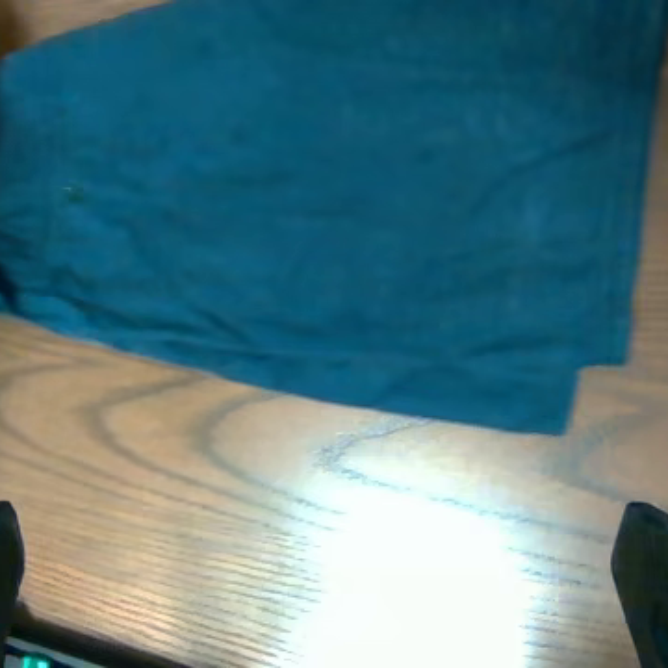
How distant is the cloth located at (310,186) from the gripper fingertips? Tell me briefly. Around 33.4 centimeters, I'd say.
